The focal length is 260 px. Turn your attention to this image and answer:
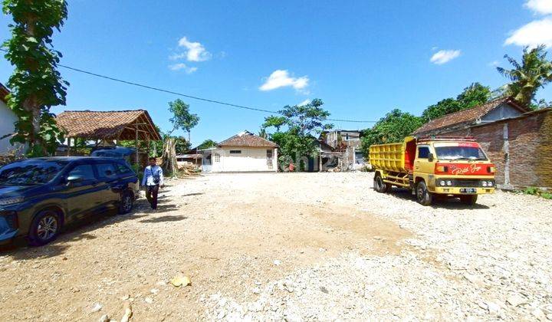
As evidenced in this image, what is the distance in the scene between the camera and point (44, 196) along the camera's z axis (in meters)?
4.93

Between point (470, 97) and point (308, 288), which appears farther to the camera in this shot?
point (470, 97)

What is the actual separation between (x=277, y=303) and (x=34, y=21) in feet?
39.3

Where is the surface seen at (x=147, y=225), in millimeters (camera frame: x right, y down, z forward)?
(-3177, 1603, 6336)

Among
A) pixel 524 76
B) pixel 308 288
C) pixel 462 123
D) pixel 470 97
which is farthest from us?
pixel 470 97

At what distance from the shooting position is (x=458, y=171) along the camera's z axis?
311 inches

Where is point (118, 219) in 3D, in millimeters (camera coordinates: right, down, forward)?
(-4280, 1593, 6957)

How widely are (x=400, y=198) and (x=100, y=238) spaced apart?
9792 mm

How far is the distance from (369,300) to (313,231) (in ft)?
8.95

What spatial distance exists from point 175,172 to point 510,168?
2108cm

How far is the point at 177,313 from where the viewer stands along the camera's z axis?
291 cm

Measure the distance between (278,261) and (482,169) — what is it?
24.7 ft

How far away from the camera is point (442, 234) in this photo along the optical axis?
550cm

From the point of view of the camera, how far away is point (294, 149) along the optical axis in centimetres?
3225

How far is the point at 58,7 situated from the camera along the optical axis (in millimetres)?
9039

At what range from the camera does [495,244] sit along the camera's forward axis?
4.87 metres

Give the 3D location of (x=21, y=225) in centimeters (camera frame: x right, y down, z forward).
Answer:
(-448, 114, 450)

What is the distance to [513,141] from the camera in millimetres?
10859

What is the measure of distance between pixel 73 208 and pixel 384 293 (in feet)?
20.7

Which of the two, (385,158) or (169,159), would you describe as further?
(169,159)

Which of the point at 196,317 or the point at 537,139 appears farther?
the point at 537,139

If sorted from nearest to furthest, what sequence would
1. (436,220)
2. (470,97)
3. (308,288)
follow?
(308,288)
(436,220)
(470,97)

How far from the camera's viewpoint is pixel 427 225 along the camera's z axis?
6.23 metres
